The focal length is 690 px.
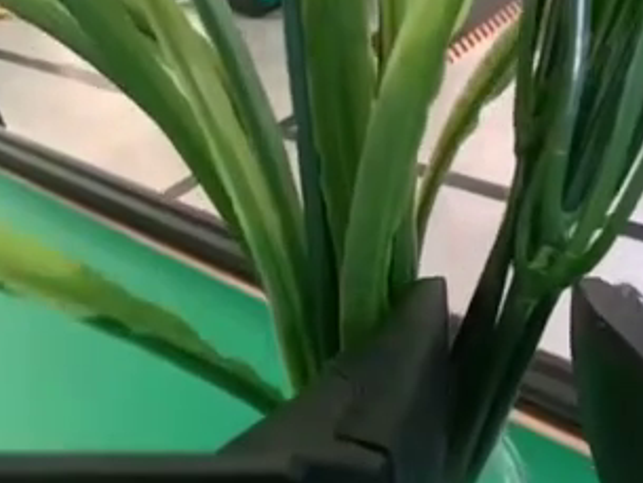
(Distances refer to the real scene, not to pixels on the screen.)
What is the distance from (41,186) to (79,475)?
1.582 feet

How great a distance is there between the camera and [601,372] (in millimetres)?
85

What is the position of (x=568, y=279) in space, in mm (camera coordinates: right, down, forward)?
(39, 6, 103)

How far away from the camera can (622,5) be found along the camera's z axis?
0.09 meters

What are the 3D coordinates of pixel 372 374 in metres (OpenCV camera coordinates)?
(0.006, 0.014, 0.074)

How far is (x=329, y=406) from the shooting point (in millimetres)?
68

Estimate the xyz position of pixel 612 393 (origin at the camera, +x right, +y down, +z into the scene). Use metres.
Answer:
(0.036, 0.019, 0.082)

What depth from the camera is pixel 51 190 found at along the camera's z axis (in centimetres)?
47.9

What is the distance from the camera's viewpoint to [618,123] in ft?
0.32

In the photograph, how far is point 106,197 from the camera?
0.45m

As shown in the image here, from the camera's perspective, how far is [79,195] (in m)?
0.46

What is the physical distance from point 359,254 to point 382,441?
4.1 cm

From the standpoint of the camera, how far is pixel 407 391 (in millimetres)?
70

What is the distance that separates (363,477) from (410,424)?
0.057 ft

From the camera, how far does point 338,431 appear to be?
0.206 feet
